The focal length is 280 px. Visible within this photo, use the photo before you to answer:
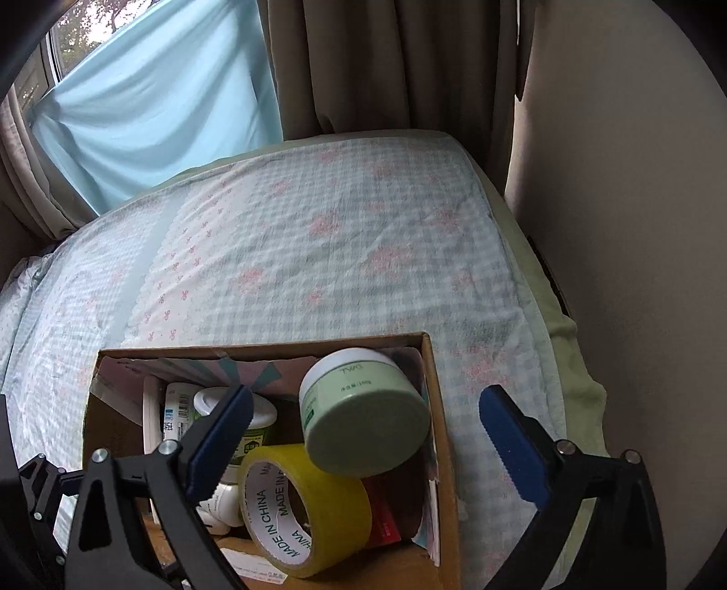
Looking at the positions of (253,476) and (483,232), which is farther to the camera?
(483,232)

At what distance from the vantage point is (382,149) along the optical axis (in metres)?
0.456

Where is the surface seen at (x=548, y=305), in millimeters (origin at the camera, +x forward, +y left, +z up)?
(273, -212, 5)

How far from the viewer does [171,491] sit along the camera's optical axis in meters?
0.048

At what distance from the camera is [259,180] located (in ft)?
1.485

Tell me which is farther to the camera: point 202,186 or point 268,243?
point 202,186

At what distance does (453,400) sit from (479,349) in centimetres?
5.5

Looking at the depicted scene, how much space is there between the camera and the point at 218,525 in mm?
152

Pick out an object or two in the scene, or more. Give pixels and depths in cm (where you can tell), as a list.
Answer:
- box (439, 409): 13.5 cm
- beige wall (636, 227)
- pale green cream jar (364, 415): 12.2 cm
- yellow tape roll (305, 504): 11.7 cm
- checked bed (318, 254): 33.1 cm

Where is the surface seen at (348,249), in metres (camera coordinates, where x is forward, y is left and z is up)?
(0.331, 0.019, 0.072)

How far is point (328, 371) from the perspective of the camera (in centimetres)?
13.8

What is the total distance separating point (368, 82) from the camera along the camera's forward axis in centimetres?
47.7

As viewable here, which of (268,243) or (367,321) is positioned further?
(268,243)

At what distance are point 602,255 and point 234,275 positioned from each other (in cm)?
54.6

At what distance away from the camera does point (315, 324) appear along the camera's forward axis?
0.283 meters

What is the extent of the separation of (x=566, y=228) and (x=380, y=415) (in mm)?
511

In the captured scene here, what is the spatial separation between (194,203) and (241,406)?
52.5cm

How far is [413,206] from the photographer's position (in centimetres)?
36.3
